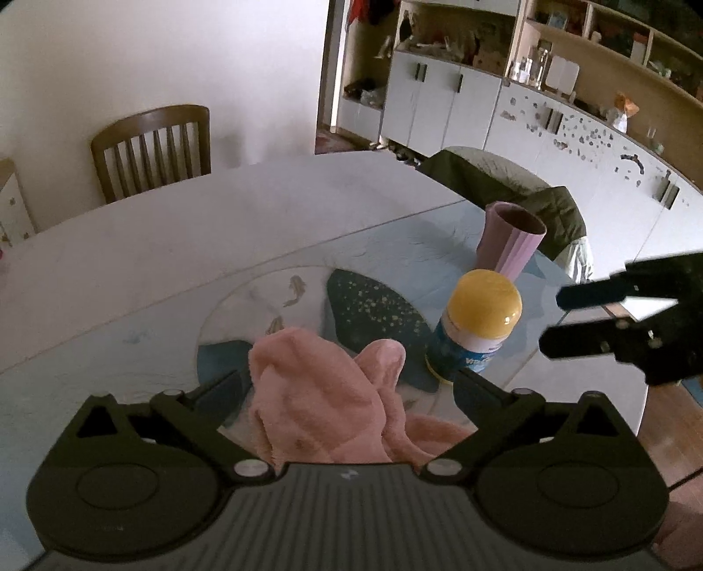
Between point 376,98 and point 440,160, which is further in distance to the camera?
point 376,98

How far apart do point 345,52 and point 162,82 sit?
2351mm

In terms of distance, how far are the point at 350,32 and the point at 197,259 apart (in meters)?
3.090

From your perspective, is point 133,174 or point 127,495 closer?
point 127,495

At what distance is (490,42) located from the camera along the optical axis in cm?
170.3

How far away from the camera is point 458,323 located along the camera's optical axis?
0.841 feet

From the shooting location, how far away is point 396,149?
258.4 centimetres

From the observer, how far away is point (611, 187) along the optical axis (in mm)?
1328

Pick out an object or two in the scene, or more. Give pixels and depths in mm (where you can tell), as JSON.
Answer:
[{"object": "dark green jacket", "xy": [505, 185], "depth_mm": 713}, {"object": "empty pink ribbed cup", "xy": [512, 242], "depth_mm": 356}, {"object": "crumpled pink towel", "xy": [325, 395]}, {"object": "wooden chair", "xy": [152, 149], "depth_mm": 971}, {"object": "yellow cap", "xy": [479, 325], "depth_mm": 245}, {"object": "glass-topped table", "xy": [176, 246]}]

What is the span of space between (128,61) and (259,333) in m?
1.086

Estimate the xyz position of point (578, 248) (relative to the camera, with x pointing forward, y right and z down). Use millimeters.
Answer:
(598, 510, -98)

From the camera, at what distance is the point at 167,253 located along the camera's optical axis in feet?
1.292

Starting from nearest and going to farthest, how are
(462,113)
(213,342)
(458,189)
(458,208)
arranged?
1. (213,342)
2. (458,208)
3. (458,189)
4. (462,113)

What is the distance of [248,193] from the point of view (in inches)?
20.66

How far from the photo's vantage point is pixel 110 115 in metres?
0.775

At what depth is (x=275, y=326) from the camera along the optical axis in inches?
13.07

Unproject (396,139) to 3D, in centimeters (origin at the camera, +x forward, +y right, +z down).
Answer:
(250.5, 39.4, -127.2)

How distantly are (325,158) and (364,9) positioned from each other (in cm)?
274.0
